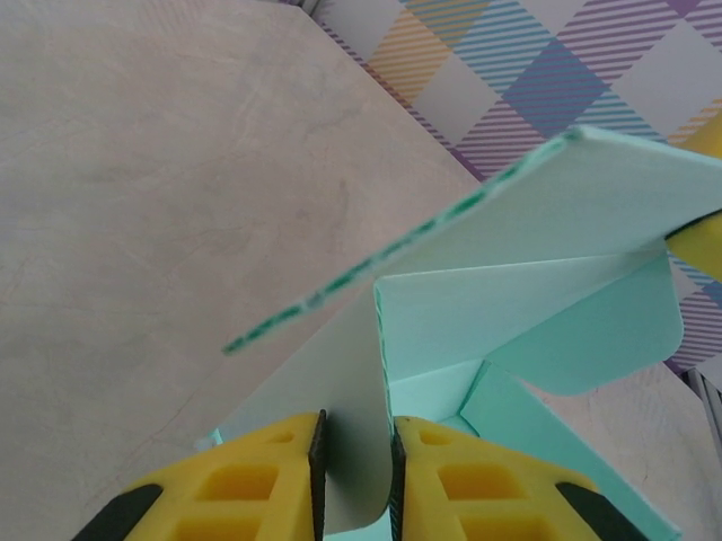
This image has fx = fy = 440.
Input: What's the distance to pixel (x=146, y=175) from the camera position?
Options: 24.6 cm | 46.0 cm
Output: 24.6 cm
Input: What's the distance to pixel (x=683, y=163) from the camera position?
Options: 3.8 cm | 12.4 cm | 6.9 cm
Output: 6.9 cm
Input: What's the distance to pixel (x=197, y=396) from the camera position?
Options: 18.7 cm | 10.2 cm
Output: 18.7 cm
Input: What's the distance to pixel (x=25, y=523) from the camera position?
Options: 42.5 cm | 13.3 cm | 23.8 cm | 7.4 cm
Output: 13.3 cm
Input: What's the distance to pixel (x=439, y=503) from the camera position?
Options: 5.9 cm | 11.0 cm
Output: 5.9 cm
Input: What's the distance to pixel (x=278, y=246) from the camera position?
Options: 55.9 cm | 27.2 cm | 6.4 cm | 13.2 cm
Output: 27.2 cm
